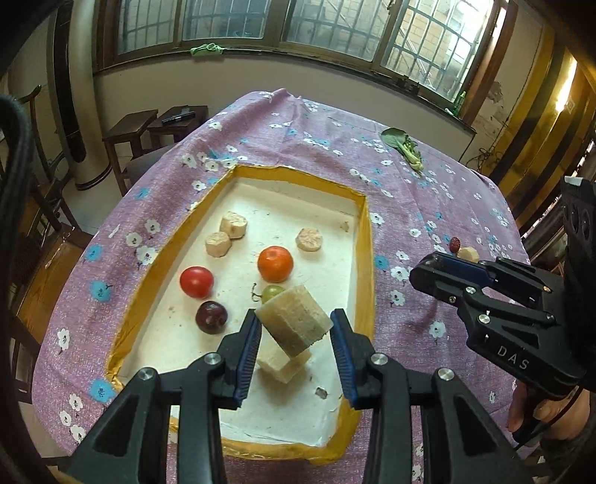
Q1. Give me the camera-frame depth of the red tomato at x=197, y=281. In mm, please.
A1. 189

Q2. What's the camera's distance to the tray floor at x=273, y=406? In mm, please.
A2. 159

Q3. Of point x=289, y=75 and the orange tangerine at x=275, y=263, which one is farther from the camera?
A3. point x=289, y=75

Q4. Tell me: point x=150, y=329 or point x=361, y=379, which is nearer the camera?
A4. point x=361, y=379

